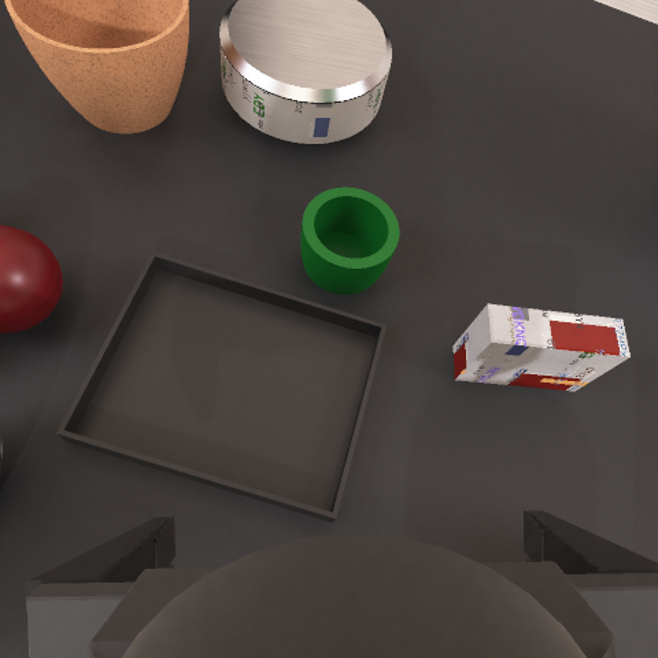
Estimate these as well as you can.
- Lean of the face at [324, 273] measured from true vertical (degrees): 4
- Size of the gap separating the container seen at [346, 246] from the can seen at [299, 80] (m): 0.046
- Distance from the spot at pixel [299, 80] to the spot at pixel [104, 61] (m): 0.082
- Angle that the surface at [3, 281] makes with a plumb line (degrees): 51
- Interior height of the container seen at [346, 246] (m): 0.024
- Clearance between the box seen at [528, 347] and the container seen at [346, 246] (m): 0.043
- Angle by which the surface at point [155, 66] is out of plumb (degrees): 7
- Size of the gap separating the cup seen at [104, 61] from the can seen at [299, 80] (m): 0.015
